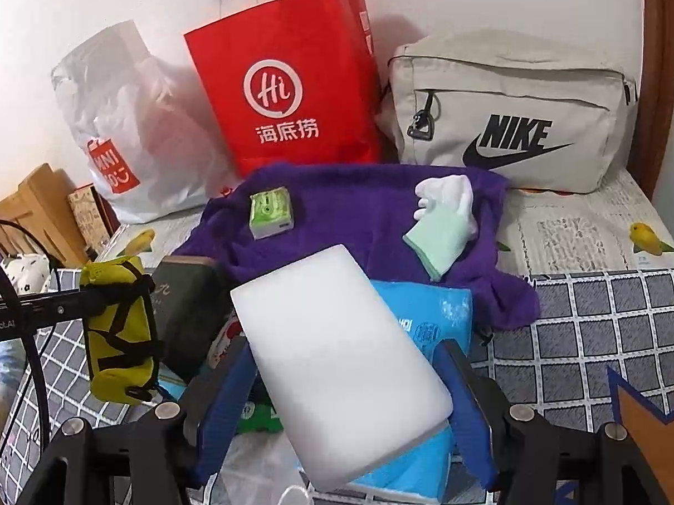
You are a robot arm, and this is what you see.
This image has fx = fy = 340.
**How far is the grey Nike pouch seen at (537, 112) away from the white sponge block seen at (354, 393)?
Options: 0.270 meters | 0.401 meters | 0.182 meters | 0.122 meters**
0.401 meters

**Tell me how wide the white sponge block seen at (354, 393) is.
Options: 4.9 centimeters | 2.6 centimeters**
4.9 centimeters

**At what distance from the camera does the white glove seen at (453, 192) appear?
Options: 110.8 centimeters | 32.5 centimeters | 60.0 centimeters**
32.5 centimeters

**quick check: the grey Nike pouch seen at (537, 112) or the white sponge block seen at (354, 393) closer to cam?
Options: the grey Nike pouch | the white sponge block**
the white sponge block

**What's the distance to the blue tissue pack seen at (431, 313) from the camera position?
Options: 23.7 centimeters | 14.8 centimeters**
23.7 centimeters

